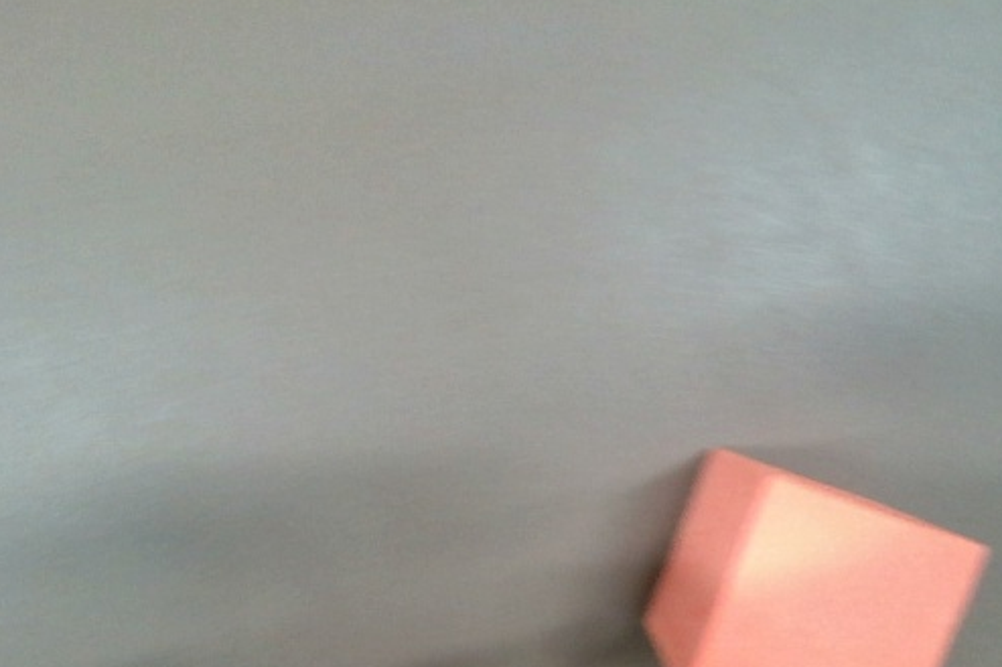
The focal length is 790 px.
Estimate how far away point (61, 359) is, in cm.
24.1
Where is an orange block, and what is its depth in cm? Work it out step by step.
Pixel: (808, 599)
Edge pixels: (668, 559), (941, 662)
Size in pixels = √((941 - 668)² + (662 - 559)²) = 292 px
Actual size ≈ 7.9 cm
Distance from the camera = focal length · actual size / size in pixels = 790 · 7.9 / 292 = 21.4 cm
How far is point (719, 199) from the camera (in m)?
0.243
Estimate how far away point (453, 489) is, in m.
0.248
